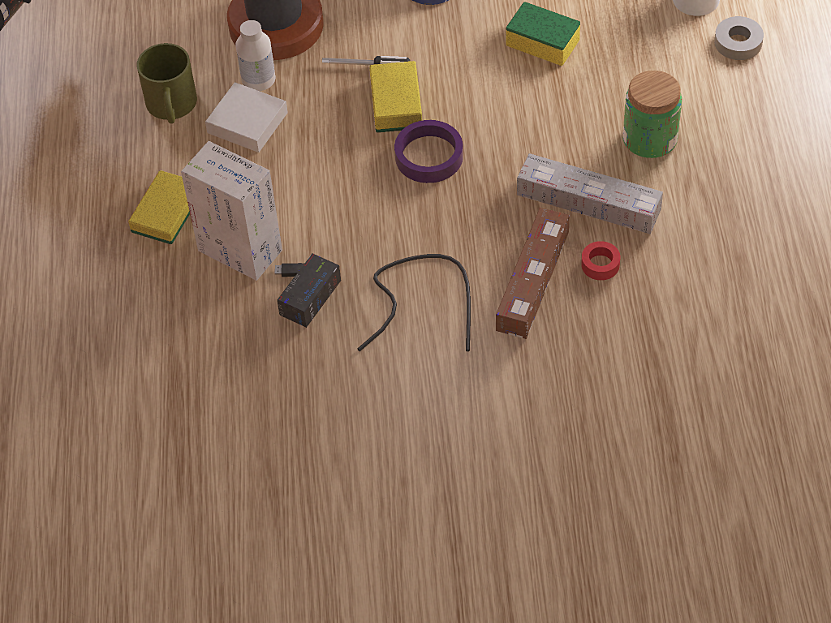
### Camera distance of the spot at pixel [512, 22]?
2.79 m.

### Does the gap between the lens and the sponge at [161, 209] exceed 1 m?
Yes.

### How far apart are the sponge at [161, 209] and the spot at pixel [251, 239] in real space, point to point?
0.18 m.

### Ranking the spot at pixel [315, 562] and the spot at pixel [168, 87] by distance from the camera, which comes out farther?
The spot at pixel [168, 87].

### In this photo, does the spot at pixel [269, 131] lie less than 4.2 m from the point the shot was taken from?
Yes.

